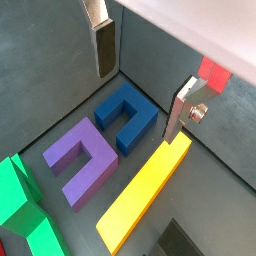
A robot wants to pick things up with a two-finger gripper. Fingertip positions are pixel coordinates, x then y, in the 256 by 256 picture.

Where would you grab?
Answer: [[123, 122], [145, 96]]

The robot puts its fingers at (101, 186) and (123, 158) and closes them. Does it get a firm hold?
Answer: No

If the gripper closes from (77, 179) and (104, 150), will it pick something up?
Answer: No

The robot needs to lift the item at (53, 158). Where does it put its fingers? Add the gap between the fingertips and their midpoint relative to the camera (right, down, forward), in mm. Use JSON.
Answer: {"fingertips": [[83, 161], [106, 138]], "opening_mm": 58, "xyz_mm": [-59, 31, 317]}

